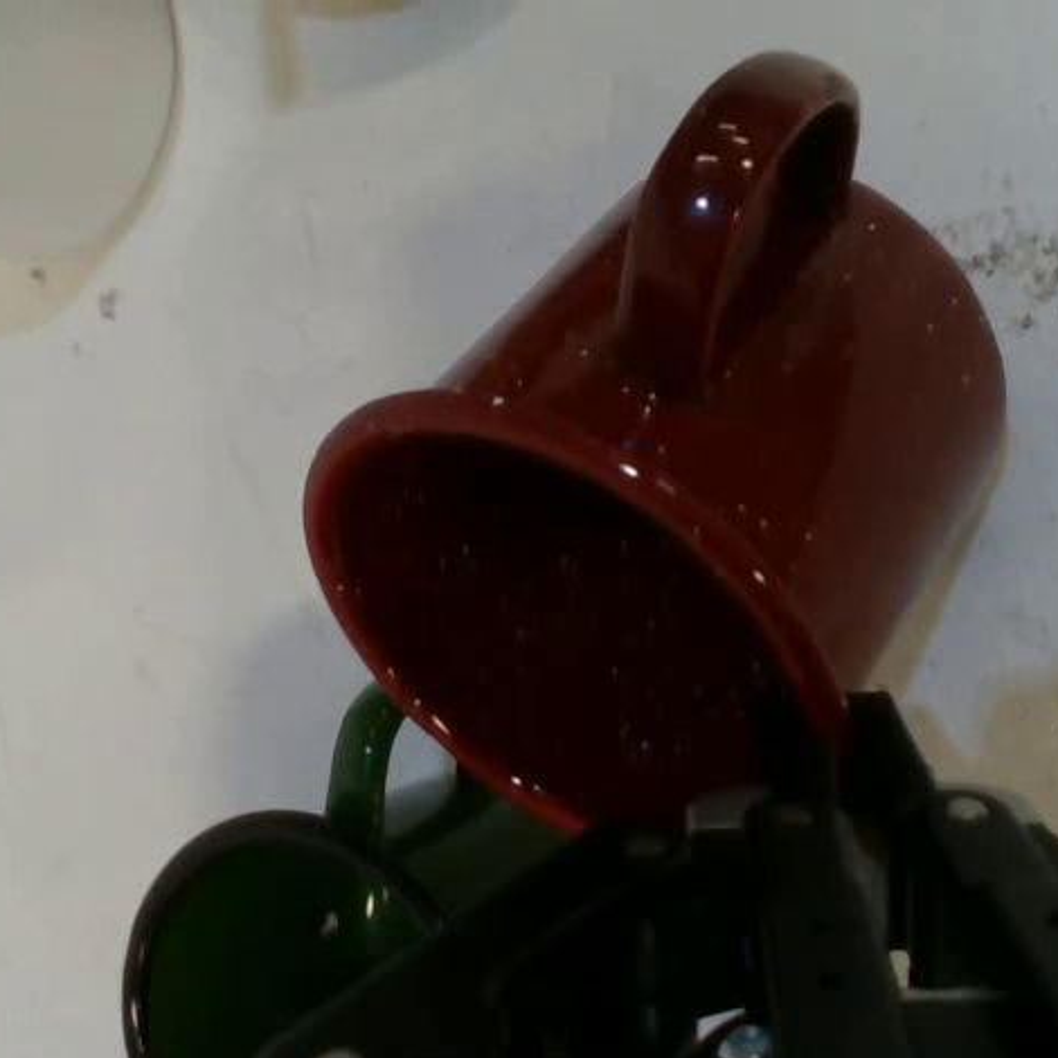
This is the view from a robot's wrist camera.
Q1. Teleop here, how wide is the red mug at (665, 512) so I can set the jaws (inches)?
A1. 3 in.

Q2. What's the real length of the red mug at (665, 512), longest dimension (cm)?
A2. 11 cm.

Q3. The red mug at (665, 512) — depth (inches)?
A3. 6 in.

